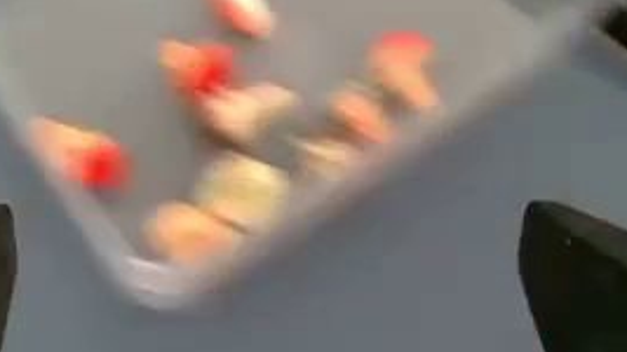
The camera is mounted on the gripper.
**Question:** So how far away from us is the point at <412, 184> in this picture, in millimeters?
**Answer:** Somewhere near 332 mm.

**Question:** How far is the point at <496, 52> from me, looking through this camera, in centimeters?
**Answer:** Approximately 36.8 cm.

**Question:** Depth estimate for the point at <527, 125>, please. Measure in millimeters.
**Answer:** That's 357 mm.

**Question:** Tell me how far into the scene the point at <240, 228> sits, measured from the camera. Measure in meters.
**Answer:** About 0.295 m.

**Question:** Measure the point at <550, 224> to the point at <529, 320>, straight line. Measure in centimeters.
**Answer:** Close to 21.5 cm.

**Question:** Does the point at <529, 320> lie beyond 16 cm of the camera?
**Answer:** yes

